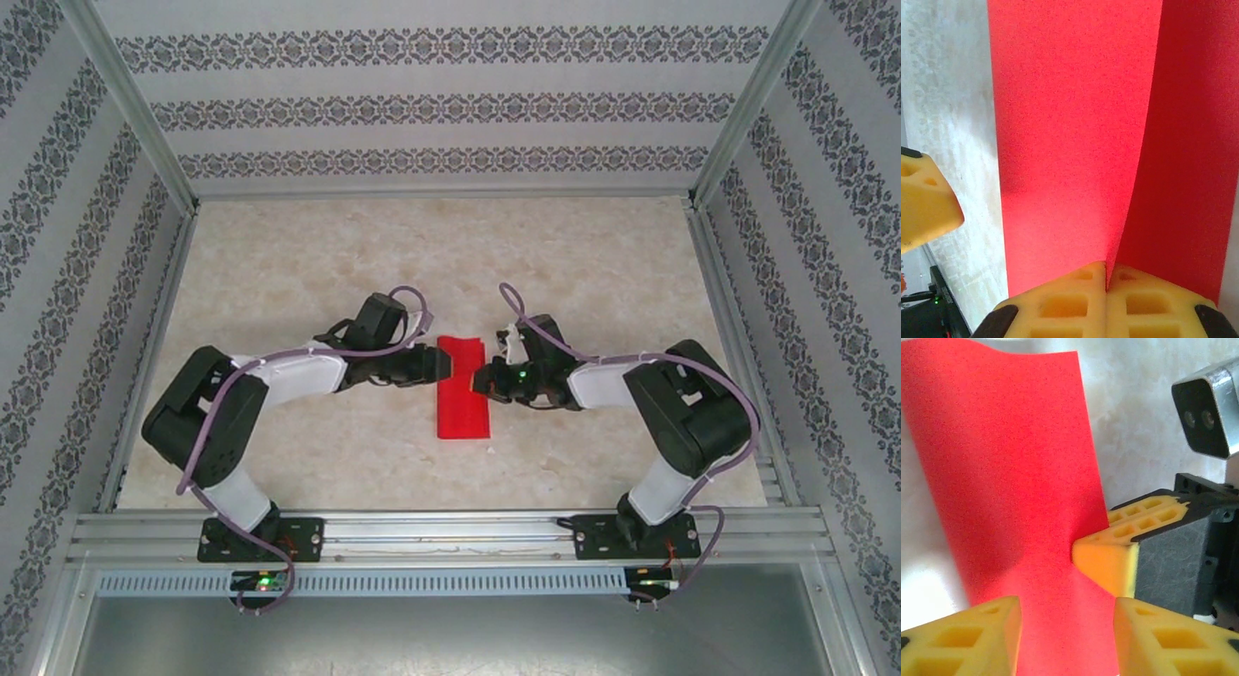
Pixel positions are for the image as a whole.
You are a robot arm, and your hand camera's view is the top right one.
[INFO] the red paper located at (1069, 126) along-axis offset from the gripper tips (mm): 49
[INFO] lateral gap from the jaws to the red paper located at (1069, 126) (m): left: 0.016
